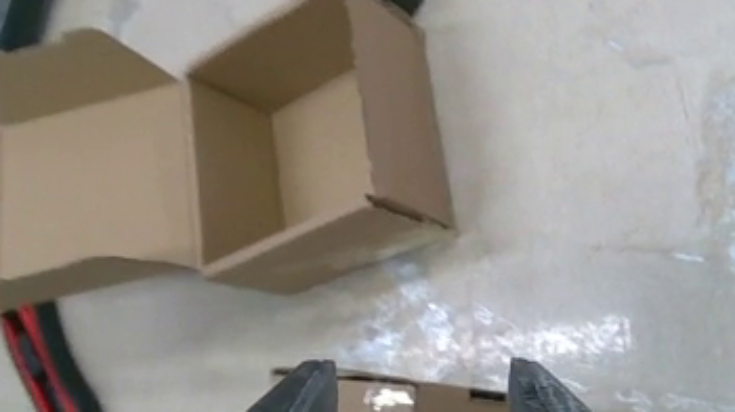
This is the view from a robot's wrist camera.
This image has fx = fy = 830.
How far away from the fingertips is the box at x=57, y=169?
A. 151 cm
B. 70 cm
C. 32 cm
C
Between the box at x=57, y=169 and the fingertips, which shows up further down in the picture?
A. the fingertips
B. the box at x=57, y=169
A
